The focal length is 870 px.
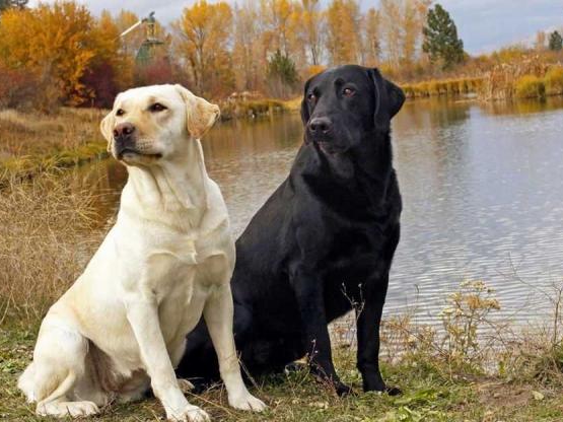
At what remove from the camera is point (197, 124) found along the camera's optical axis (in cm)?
437

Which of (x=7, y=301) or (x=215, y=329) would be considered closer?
(x=215, y=329)

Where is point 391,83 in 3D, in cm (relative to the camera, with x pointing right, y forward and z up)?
(62, 495, 72)

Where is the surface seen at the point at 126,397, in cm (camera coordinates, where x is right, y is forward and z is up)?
(-87, 489, -104)

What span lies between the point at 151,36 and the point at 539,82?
41.9m

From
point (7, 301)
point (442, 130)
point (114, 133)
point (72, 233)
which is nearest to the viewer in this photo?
point (114, 133)

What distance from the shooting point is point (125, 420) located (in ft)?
15.0

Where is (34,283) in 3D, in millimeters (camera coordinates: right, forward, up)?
(-2284, 8085, -672)

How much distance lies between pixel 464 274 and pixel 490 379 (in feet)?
20.2

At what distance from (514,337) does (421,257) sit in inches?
236

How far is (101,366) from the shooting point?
4.85 m

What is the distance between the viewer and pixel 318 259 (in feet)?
15.5

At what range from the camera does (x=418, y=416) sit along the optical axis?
4246mm

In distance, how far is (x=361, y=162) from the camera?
15.8ft

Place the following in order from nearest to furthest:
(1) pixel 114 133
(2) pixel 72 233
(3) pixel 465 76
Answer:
(1) pixel 114 133 → (2) pixel 72 233 → (3) pixel 465 76

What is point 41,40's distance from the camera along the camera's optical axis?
4962 centimetres

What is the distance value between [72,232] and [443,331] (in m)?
4.03

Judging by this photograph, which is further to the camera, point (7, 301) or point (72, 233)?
point (72, 233)

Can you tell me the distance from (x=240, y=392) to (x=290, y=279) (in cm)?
68

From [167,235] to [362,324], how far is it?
1.32 metres

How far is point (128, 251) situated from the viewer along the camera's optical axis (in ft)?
14.3

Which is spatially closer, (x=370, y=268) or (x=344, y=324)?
(x=370, y=268)

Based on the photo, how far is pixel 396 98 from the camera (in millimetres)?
4977
